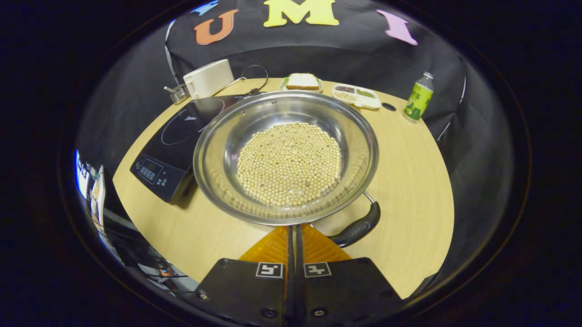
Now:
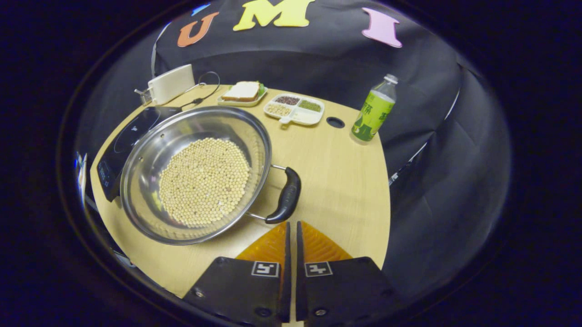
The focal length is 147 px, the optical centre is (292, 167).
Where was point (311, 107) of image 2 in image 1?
[367, 95]
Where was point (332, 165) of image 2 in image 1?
[404, 138]
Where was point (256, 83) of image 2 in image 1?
[310, 75]
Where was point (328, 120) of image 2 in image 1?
[382, 104]
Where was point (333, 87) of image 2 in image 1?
[371, 78]
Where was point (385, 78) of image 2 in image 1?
[424, 74]
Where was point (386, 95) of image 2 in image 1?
[426, 86]
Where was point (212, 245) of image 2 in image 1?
[349, 212]
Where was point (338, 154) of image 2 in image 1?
[403, 130]
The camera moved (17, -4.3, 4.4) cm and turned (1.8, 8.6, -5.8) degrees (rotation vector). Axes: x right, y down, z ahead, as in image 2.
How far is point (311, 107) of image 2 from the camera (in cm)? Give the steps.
Same point in image 1: (367, 95)
Lens distortion: too large to triangulate
Estimated depth: about 41.3 cm
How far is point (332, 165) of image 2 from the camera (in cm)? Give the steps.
Same point in image 1: (404, 138)
Lens distortion: too large to triangulate
Estimated depth: about 29.8 cm
